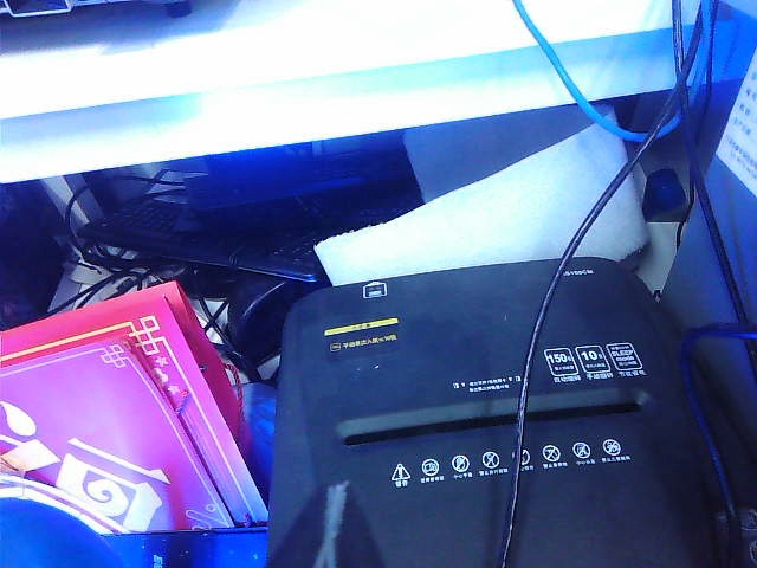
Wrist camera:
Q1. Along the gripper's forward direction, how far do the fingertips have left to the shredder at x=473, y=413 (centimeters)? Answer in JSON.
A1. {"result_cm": 23.2}

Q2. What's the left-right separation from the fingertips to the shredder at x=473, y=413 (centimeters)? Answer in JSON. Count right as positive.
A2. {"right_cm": 7.1}

